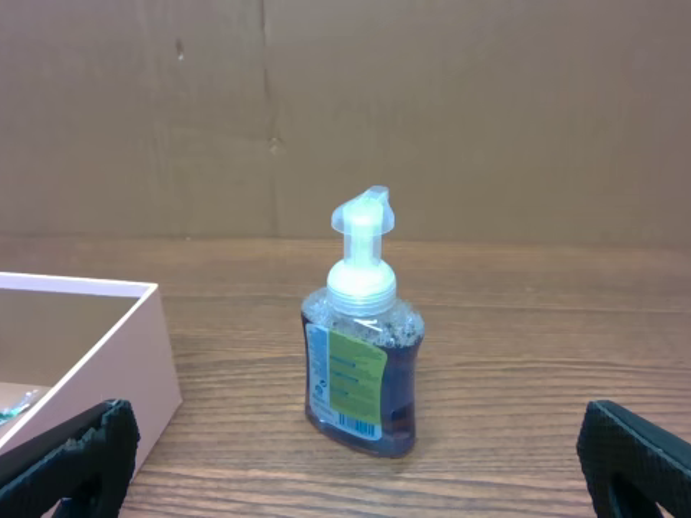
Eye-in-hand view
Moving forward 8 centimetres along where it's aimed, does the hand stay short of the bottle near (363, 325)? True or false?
true
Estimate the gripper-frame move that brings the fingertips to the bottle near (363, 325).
right 0.6 centimetres; down 8.0 centimetres; forward 16.3 centimetres
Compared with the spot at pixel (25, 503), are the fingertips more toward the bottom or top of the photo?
top
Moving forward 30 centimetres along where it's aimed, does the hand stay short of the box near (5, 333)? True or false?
false
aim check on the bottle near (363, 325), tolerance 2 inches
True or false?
false
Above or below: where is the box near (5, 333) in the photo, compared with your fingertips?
above
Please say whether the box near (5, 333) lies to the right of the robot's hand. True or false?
false
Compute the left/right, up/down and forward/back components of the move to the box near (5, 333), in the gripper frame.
left 26.0 centimetres; down 12.4 centimetres; forward 21.7 centimetres
